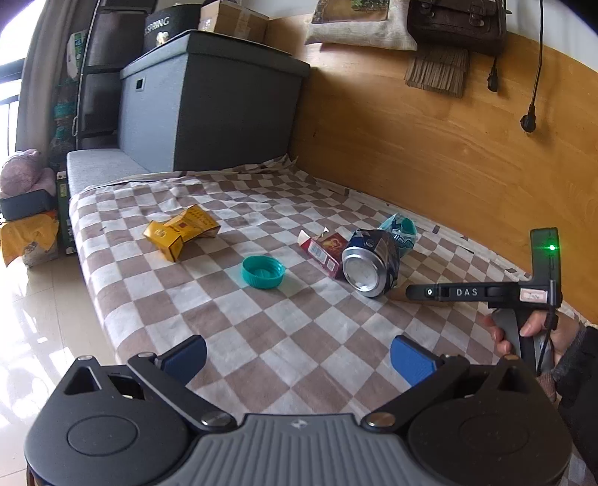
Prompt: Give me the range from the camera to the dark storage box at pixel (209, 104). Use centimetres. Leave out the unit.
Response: 51.4

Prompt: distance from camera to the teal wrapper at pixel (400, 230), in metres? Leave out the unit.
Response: 0.408

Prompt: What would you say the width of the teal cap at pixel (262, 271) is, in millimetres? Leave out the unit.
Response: 51

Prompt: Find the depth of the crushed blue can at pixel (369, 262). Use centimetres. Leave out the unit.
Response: 31.0

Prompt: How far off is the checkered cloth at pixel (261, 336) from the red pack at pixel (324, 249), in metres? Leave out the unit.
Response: 0.164

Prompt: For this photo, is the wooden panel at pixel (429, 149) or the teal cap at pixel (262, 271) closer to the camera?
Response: teal cap

